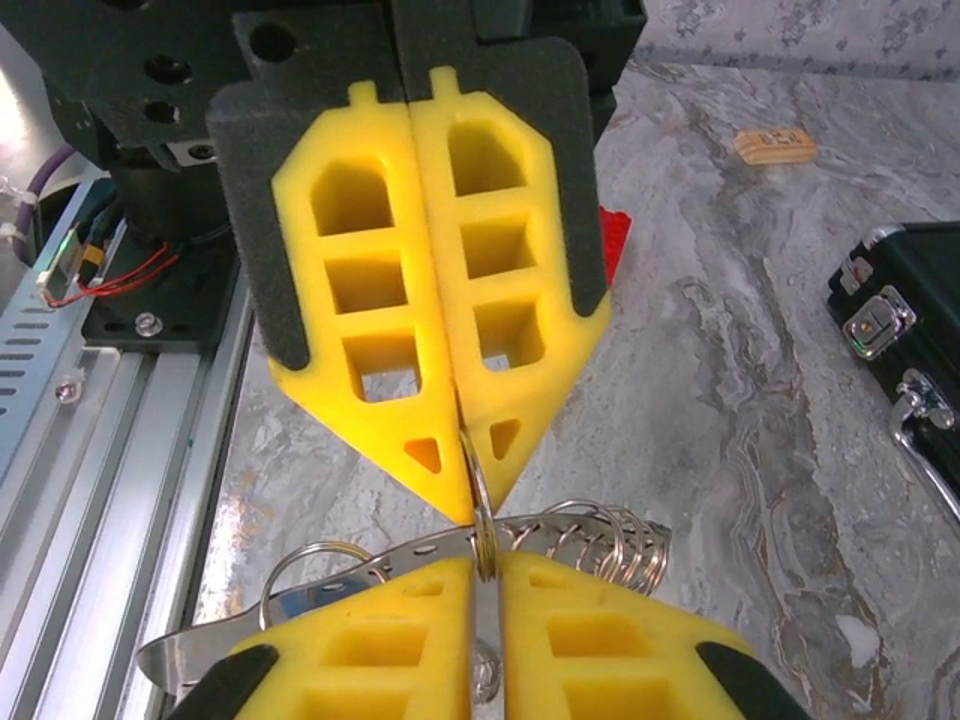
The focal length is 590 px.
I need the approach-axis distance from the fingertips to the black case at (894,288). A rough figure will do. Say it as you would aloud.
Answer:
Twenty-four centimetres.
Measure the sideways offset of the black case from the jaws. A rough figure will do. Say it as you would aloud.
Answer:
Right by twenty-three centimetres.
